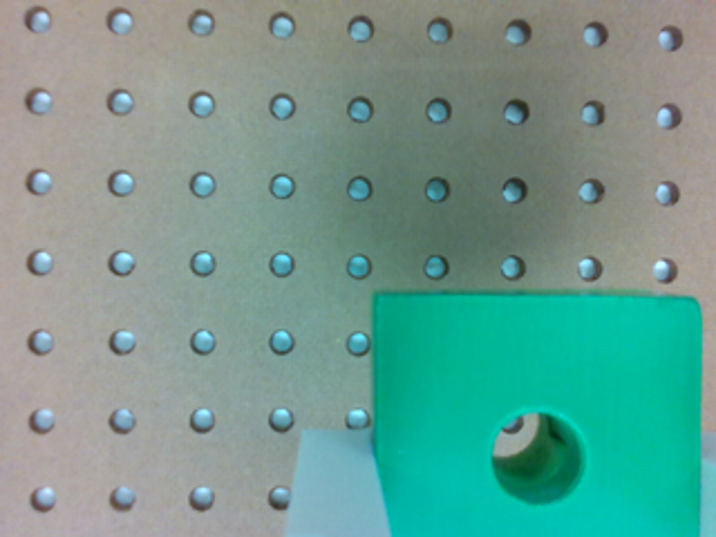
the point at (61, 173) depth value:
21.8 cm
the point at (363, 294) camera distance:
22.3 cm
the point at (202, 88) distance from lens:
21.8 cm
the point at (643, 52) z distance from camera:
22.6 cm
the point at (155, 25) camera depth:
21.7 cm
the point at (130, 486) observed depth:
22.2 cm
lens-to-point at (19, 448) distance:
22.0 cm
